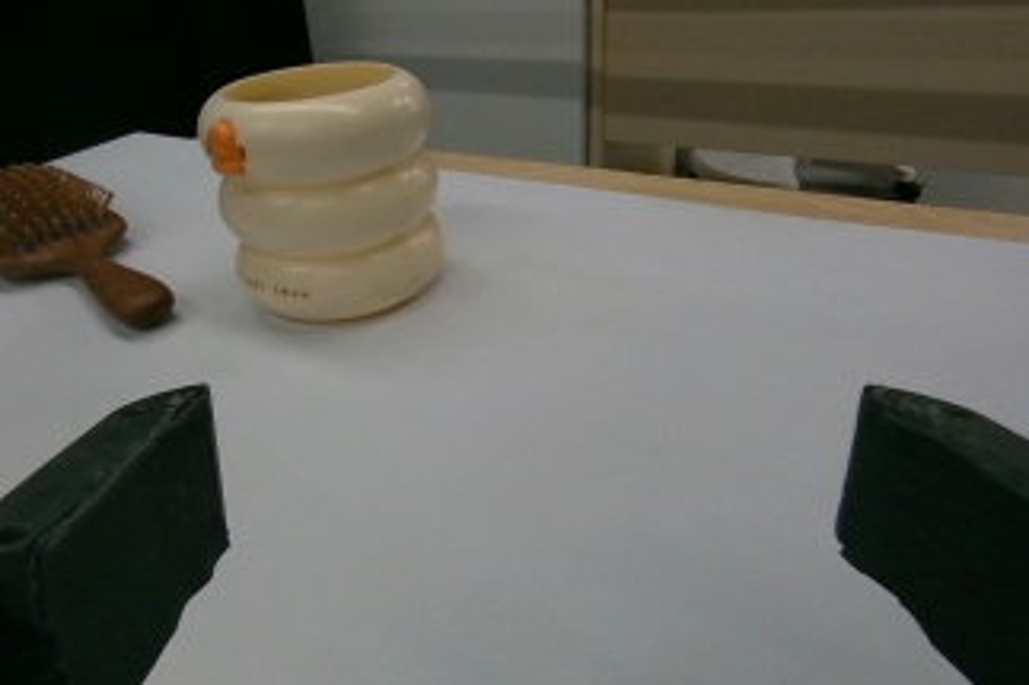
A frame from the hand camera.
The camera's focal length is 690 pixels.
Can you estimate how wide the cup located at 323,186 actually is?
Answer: 9.4 centimetres or so.
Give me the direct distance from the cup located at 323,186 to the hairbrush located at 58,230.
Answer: Around 20.7 centimetres.
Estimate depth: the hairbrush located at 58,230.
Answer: It's about 39.8 centimetres away.
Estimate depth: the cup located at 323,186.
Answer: Maybe 28.9 centimetres.
